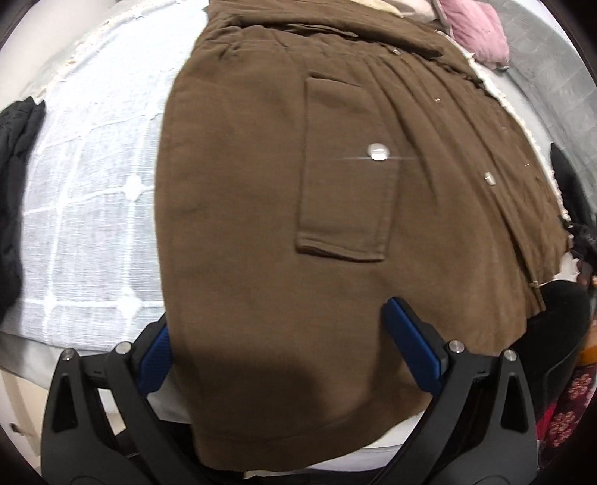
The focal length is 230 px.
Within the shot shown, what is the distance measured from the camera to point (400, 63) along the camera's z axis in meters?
0.187

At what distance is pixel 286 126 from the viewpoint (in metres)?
0.126

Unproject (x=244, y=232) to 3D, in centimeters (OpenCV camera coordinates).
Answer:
(-2.1, -0.4, 10.6)

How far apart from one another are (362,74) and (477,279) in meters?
0.186

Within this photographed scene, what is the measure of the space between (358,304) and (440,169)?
0.368ft

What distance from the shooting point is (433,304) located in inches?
4.37

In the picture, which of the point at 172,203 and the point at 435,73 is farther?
the point at 435,73

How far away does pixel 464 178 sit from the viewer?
0.445 feet

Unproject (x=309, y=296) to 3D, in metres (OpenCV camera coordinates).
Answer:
(0.009, 0.026, 0.104)

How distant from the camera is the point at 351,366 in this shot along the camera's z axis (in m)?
0.098

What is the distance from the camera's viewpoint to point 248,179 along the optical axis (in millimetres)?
113

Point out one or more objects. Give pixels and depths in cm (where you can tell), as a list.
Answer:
- brown coat (261, 209): 11.0 cm
- pale blue checked blanket (90, 209)

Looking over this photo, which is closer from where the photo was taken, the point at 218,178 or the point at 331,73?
the point at 218,178

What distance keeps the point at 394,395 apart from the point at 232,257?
11.5cm

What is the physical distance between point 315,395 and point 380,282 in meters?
0.065

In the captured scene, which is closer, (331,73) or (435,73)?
(331,73)

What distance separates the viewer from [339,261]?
4.33 inches

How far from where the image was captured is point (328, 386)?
0.306 ft
